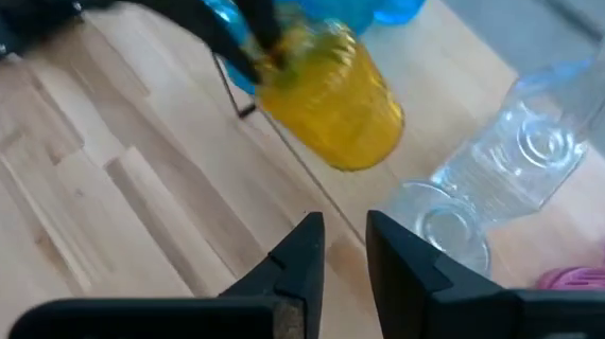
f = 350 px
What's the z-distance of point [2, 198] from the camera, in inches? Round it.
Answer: About 16 in from the camera.
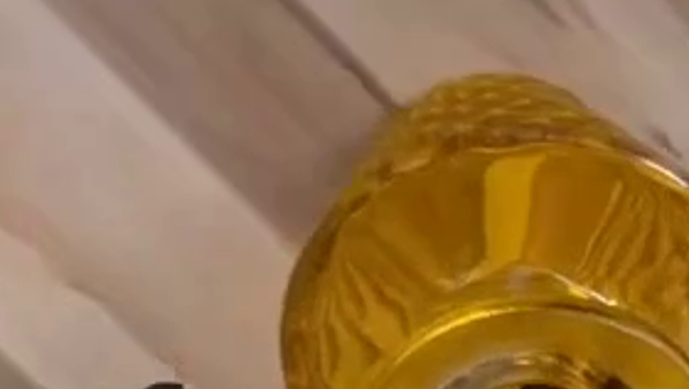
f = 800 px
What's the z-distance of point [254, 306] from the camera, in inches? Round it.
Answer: About 8 in from the camera.
